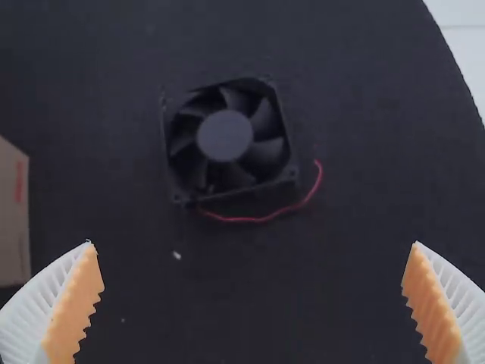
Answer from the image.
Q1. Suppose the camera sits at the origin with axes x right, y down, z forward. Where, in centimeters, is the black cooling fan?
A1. (-1.5, -3.4, 30.8)

